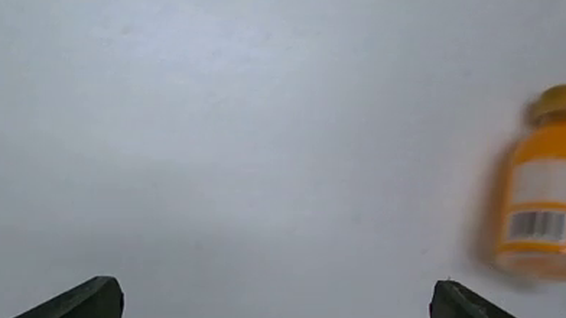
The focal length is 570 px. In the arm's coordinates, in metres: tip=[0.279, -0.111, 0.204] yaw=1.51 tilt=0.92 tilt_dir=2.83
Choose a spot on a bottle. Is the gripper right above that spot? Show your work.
Bottle: pixel (559, 194)
Where the gripper would land: (190, 255)
Gap right in the picture ≈ 0.196 m
Gap up in the picture ≈ 0.034 m
Picture right, in the arm's axes = (cos(yaw), sin(yaw)) = (cos(1.51), sin(1.51)) = (0.061, 0.998)
Picture up, in the arm's axes = (-sin(yaw), cos(yaw)) = (-0.998, 0.061)
Move = gap right * picture right + gap up * picture up = 0.196 * (0.061, 0.998) + 0.034 * (-0.998, 0.061) = (-0.022, 0.198) m
Goal = tip + move = (0.279, -0.111) + (-0.022, 0.198) = (0.257, 0.087) m
Length of the move = sqrt((-0.022)^2 + 0.198^2) = 0.199 m
Lined up (within 0.02 m)? 0.199 >= 0.02, so no
